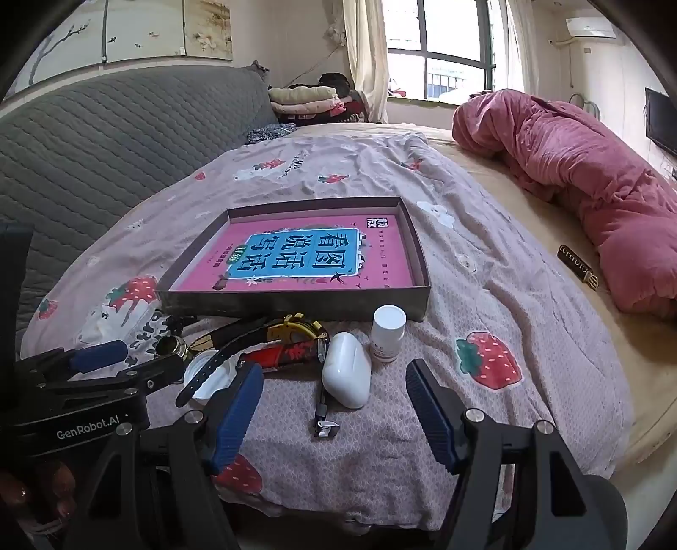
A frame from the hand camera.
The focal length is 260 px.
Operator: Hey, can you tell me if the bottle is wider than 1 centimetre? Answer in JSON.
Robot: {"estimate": true}
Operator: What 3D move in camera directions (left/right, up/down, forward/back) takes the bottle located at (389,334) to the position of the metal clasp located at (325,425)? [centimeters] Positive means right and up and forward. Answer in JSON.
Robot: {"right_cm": -4.7, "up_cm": -5.7, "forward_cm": -3.6}
